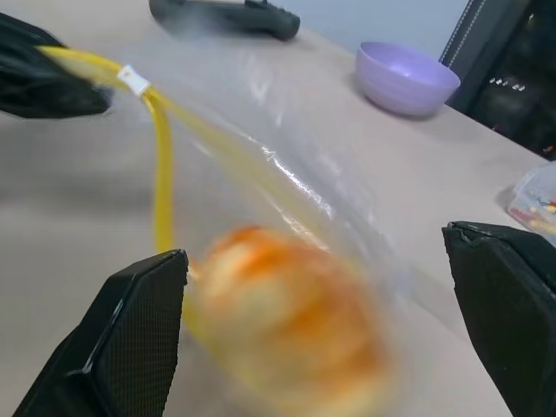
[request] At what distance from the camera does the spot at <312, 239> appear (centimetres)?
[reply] about 26.4 centimetres
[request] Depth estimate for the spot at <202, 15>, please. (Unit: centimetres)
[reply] about 47.5 centimetres
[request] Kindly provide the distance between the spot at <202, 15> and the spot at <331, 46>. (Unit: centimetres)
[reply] about 22.4 centimetres
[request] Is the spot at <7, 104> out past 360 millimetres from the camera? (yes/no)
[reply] no
